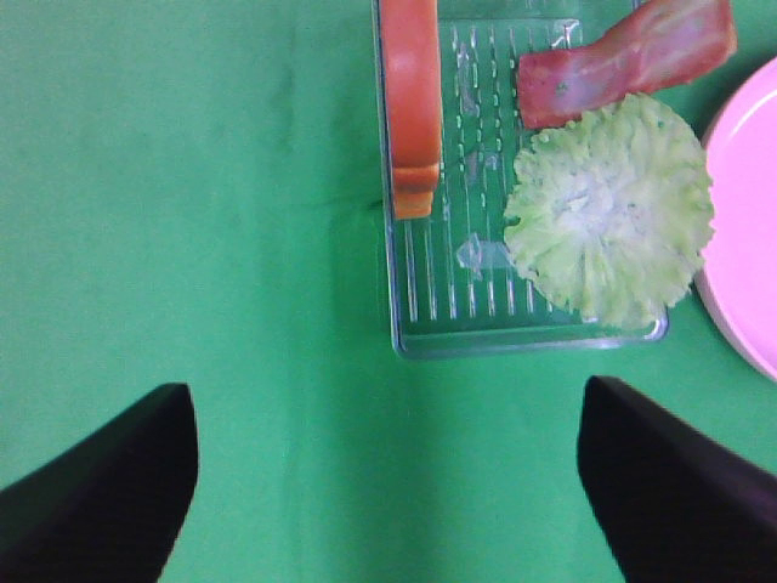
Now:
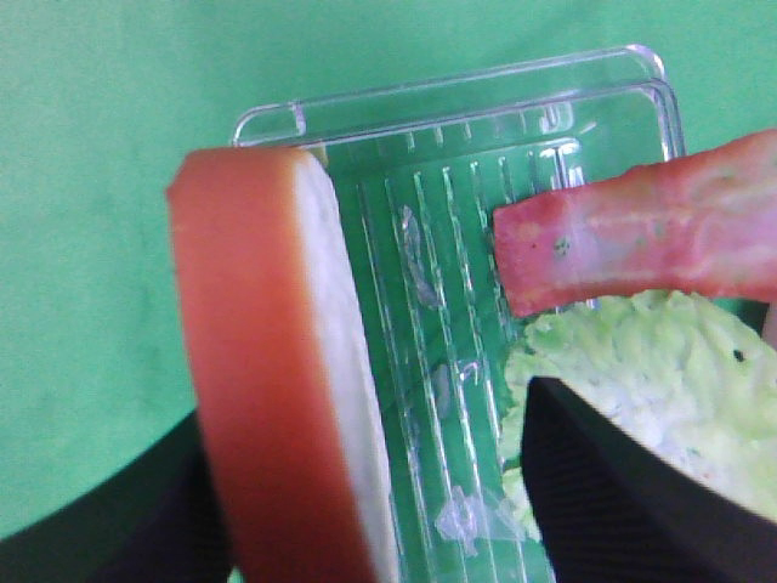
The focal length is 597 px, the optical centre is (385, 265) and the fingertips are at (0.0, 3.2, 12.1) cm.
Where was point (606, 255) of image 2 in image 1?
[590, 93]
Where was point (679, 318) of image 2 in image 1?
[628, 112]
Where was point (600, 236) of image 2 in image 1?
[588, 80]
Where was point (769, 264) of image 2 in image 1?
[679, 61]
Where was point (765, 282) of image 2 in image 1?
[677, 72]
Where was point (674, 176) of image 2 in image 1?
[632, 23]
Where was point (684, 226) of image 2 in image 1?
[636, 53]
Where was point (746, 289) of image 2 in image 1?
[666, 80]
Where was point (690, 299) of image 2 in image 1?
[635, 96]
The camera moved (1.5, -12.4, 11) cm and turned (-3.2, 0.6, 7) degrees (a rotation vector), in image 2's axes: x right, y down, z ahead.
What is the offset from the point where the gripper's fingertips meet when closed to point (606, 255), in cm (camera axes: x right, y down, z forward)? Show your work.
In image 1: (590, 93)
Lens distortion: small
Without the rotation = (590, 93) rotated by (3.2, -0.6, -7) degrees = (562, 33)
Parallax in y = 33 - 255 = -222 px
Pixels from centre = 33 - 265 = -232 px
Depth = (focal length * move down - pixels from centre * move ahead) / parallax = (597 * (-12.4) - (-232) * 11) / (-222) = (-7402.8 - (-2552)) / (-222) = -4850.8 / (-222) = 21.9 cm
Right of the camera = (x - centre x) * depth / focal length = (606 - 385) * 21.9 / 597 = 8.1 cm
Down from the camera = (y - centre y) * depth / focal length = (255 - 265) * 21.9 / 597 = -0.4 cm
Offset = (right, down, depth) - fingertips = (8.1, -0.4, 21.9) - (0.0, 3.2, 12.1) = (8.1, -3.6, 9.8) cm
Between the fingers? no
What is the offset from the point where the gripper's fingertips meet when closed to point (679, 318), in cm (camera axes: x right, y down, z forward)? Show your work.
In image 1: (628, 112)
Lens distortion: small
Without the rotation = (628, 112) rotated by (3.2, -0.6, -7) degrees = (602, 48)
Parallax in y = 48 - 318 = -270 px
Pixels from centre = 48 - 265 = -217 px
Depth = (focal length * move down - pixels from centre * move ahead) / parallax = (597 * (-12.4) - (-217) * 11) / (-270) = (-7402.8 - (-2387)) / (-270) = -5015.8 / (-270) = 18.6 cm
Right of the camera: about 9.0 cm
Down from the camera: about 1.6 cm
Offset = (right, down, depth) - fingertips = (9.0, 1.6, 18.6) - (0.0, 3.2, 12.1) = (9.0, -1.6, 6.5) cm
Between the fingers? no
